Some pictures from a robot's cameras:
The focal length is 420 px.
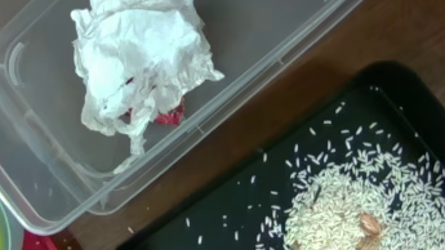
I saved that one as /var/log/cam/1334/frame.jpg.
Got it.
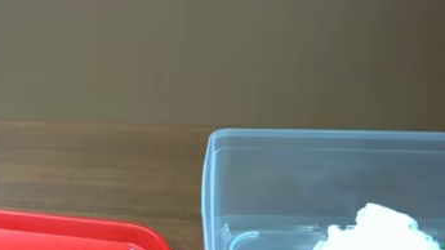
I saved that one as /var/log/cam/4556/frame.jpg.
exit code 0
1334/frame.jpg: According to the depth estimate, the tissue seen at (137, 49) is 310 mm from the camera.
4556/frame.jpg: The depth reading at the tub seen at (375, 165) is 387 mm.
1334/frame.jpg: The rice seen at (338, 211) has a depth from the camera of 344 mm.
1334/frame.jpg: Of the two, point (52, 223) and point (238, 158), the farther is point (238, 158).
